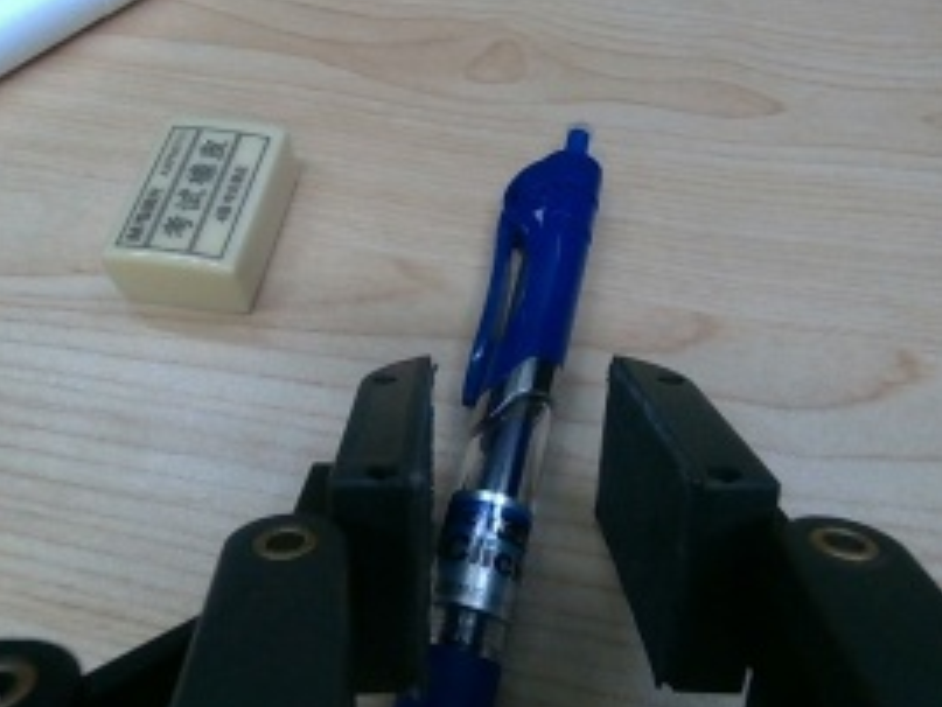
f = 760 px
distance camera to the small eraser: 118mm
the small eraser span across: 23mm
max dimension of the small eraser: 33mm
